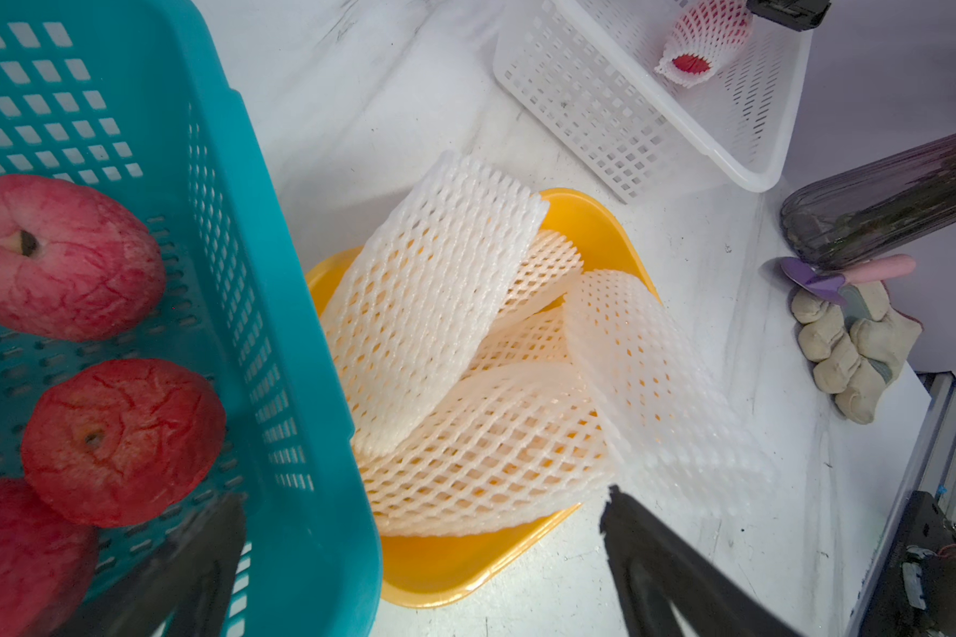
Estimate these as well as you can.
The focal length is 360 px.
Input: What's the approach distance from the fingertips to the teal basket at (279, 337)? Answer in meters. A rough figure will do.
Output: Roughly 0.05 meters ahead of the tips.
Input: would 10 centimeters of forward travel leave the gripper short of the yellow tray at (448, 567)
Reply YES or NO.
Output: NO
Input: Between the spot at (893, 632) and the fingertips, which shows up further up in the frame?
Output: In the frame, the fingertips appear further up.
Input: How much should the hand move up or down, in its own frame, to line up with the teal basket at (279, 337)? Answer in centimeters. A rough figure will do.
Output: It's 2 centimeters up in the gripper's frame.
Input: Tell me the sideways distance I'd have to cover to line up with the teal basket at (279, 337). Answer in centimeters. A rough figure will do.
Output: Should be 5 centimeters to the left.
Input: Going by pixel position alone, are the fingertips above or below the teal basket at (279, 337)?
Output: In the photo, the fingertips are below the teal basket at (279, 337).
